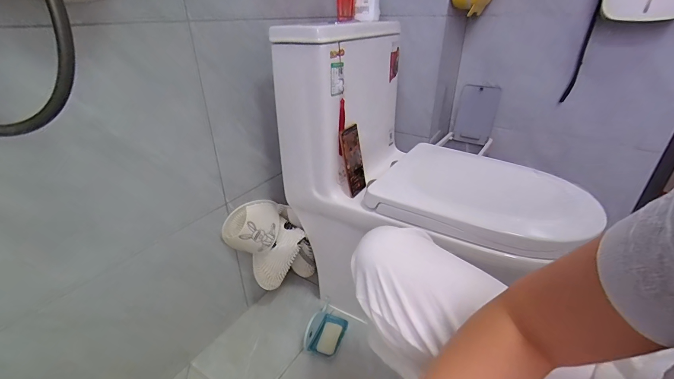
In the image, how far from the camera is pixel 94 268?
0.588 meters

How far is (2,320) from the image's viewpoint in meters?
0.490

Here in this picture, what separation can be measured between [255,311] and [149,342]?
0.283 meters

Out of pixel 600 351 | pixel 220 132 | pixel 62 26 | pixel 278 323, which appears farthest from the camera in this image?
pixel 278 323

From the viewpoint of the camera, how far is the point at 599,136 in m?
1.200

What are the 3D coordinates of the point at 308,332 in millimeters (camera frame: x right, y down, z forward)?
(-75, 378, 846)

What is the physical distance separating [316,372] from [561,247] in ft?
2.082

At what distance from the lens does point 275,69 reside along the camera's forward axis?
69.3cm

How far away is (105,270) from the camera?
1.995ft

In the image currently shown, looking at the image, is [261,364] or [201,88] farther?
[261,364]

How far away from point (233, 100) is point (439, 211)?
51.4 cm

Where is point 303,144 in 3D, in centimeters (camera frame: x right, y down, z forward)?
(-7.8, -10.5, 74.8)

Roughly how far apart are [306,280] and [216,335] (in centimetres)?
31.7

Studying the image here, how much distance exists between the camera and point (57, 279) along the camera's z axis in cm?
54.0

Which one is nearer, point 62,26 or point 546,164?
point 62,26

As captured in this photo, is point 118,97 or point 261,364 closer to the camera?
point 118,97

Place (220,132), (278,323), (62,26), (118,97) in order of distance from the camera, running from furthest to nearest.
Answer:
1. (278,323)
2. (220,132)
3. (118,97)
4. (62,26)

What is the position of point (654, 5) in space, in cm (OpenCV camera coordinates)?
(89.5, -52.0, 90.3)

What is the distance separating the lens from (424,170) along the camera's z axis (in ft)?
2.957

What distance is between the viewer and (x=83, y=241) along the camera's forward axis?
55.8cm

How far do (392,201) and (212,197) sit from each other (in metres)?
0.420

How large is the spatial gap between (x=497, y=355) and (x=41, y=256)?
0.663 metres

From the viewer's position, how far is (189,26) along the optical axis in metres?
0.615
